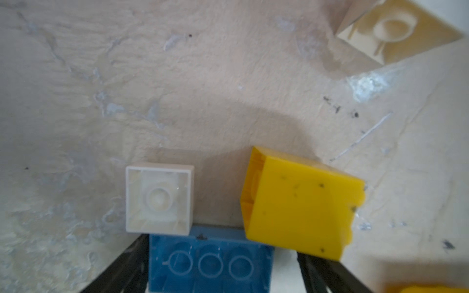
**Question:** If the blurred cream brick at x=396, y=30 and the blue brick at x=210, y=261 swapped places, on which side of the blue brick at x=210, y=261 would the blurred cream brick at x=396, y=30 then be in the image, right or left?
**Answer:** Left

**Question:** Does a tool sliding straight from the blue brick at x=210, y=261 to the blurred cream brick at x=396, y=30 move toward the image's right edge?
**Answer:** Yes

